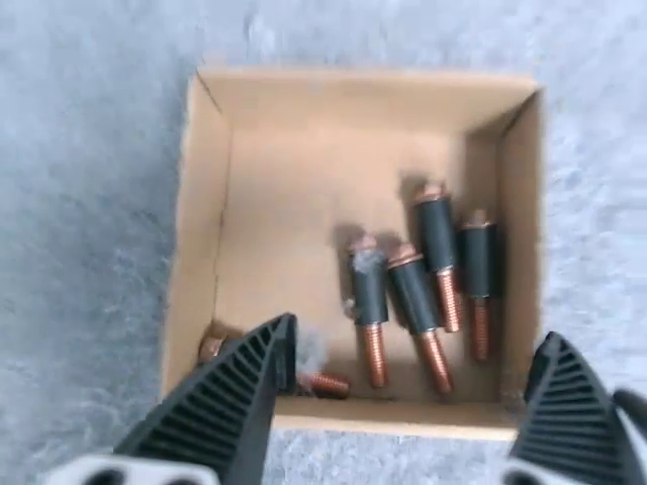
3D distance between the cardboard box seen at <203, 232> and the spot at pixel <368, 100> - 10 cm
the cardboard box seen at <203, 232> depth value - 22 cm
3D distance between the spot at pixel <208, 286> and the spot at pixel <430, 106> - 14 cm
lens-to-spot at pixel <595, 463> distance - 8 cm
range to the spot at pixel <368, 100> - 21 cm
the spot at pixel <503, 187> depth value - 23 cm
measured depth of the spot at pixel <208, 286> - 23 cm
